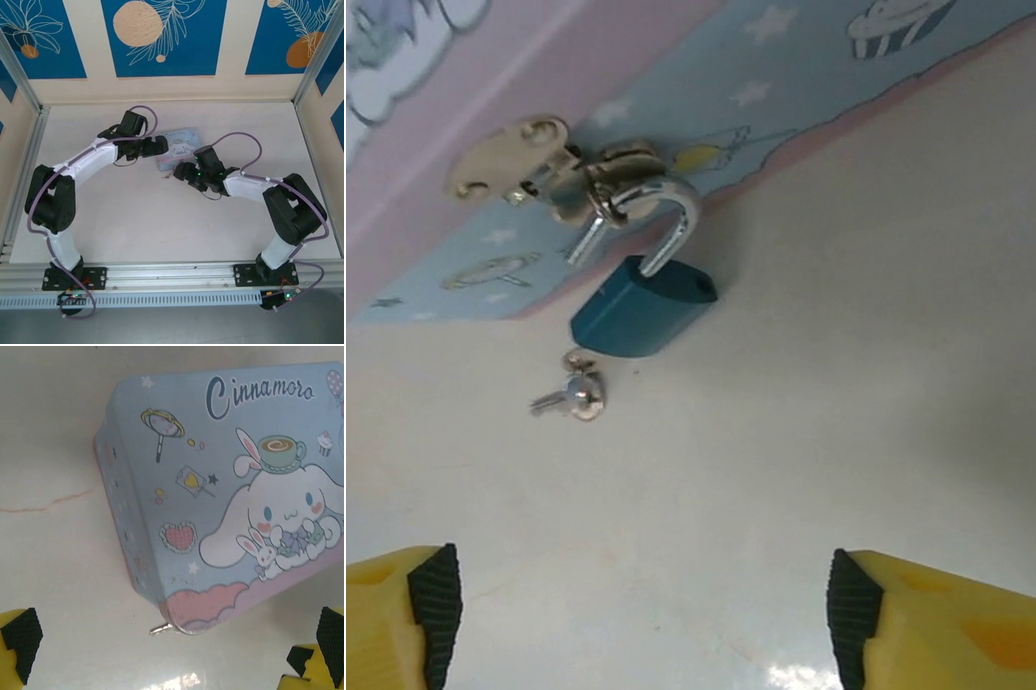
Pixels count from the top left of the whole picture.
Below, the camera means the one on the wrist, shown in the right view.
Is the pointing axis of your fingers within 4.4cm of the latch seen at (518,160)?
No
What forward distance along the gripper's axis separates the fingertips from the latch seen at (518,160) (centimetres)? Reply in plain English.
Roughly 2.3cm ahead of the tips.
